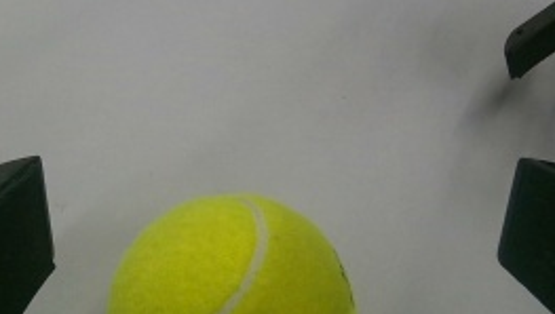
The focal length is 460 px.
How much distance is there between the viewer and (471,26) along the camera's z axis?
29.1 cm

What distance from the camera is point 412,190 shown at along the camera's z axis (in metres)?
0.21

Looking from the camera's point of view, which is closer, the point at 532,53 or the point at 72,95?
the point at 72,95

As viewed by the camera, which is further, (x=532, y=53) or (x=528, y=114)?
(x=528, y=114)

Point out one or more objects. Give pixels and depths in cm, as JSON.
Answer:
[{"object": "tennis ball", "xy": [233, 310], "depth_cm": 9.5}]

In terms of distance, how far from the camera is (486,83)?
0.27 meters

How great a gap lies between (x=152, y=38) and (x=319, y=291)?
0.15 metres

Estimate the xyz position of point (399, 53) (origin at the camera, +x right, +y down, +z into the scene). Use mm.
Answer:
(65, -56, 257)

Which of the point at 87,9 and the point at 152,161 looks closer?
the point at 152,161

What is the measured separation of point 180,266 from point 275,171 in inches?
3.82

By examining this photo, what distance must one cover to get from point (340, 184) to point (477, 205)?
0.07 m

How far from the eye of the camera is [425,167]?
0.22m

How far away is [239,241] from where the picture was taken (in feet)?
0.34

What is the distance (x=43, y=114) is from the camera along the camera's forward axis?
0.17 metres

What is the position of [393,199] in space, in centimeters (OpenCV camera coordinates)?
(5.0, 1.9, 20.7)

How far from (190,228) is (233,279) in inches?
0.67

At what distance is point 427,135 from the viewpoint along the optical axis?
233mm

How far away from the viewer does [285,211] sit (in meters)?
0.12
